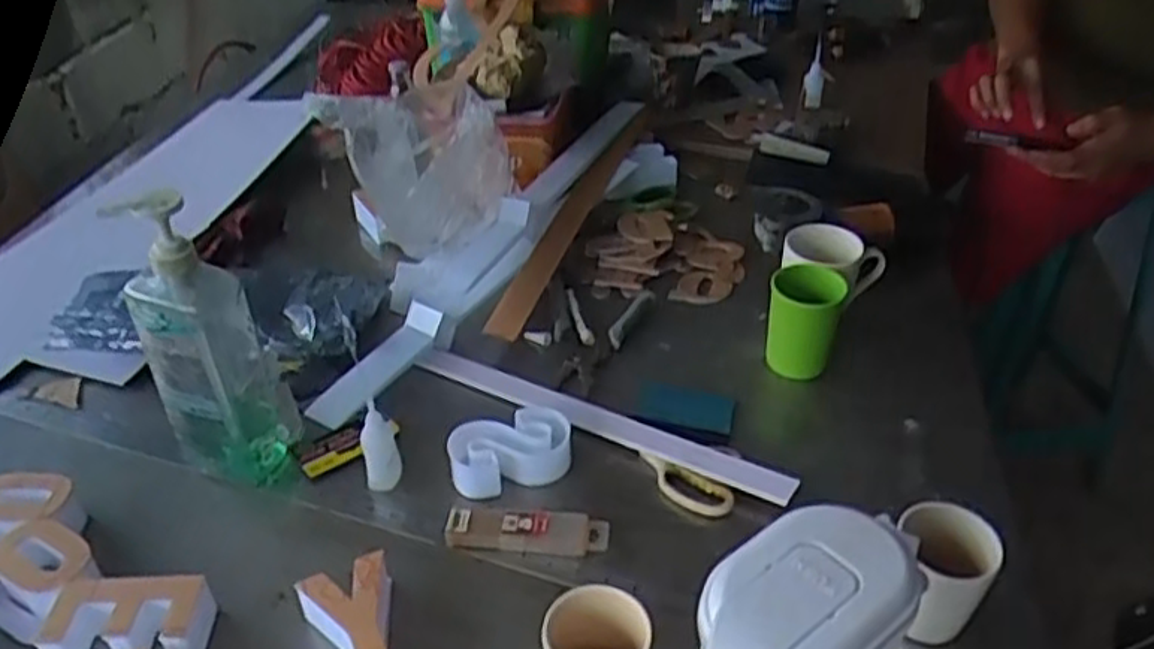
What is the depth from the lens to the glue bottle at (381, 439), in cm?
80.6
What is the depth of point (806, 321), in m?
0.896
